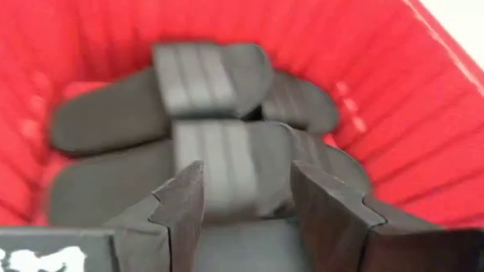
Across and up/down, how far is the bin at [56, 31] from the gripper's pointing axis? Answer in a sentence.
It's 18.6 centimetres left and 5.0 centimetres up in the gripper's frame.

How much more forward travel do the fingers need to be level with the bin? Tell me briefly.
Around 20.1 centimetres to go.

